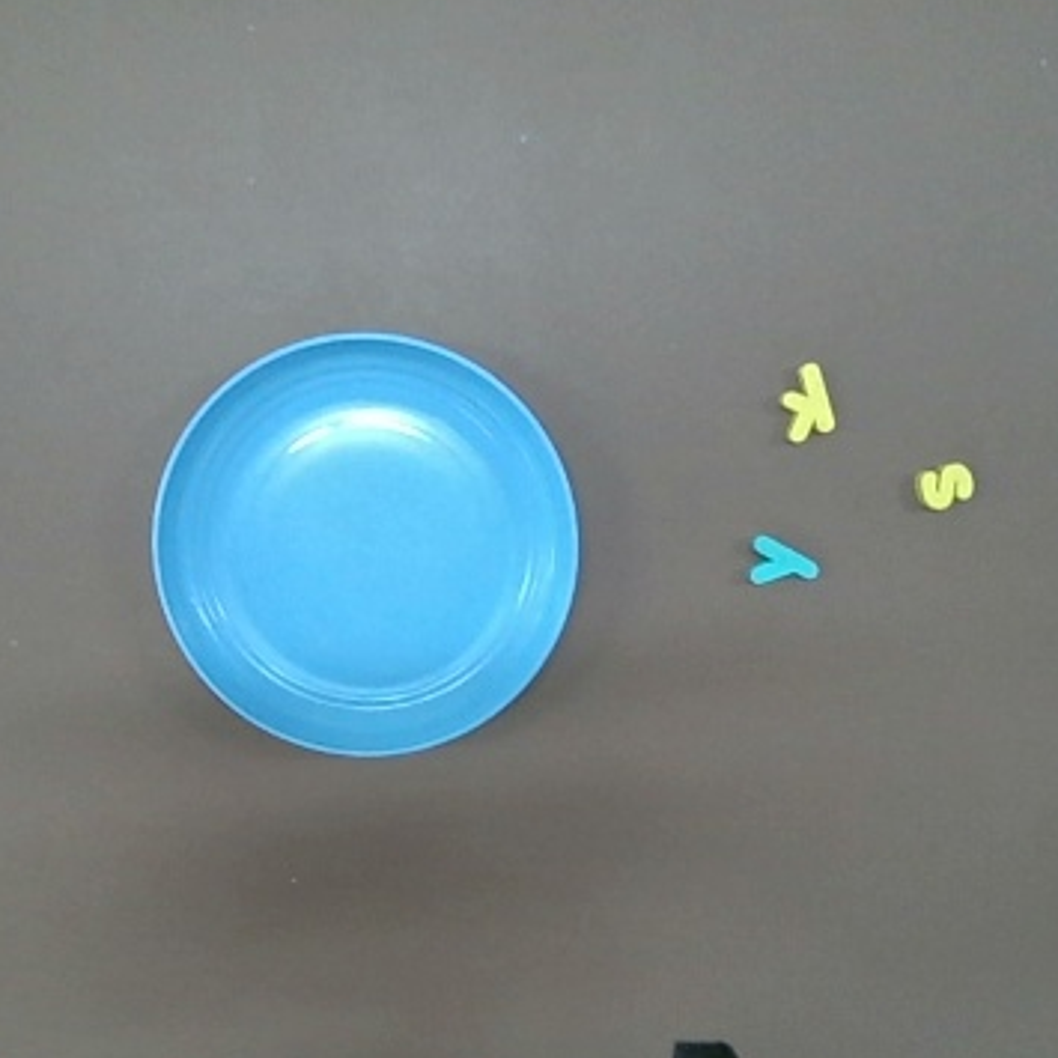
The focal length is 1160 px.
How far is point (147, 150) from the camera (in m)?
0.528
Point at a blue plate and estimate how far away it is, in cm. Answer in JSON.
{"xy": [362, 508], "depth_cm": 55.2}
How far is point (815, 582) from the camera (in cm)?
56.2
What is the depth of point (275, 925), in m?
0.598
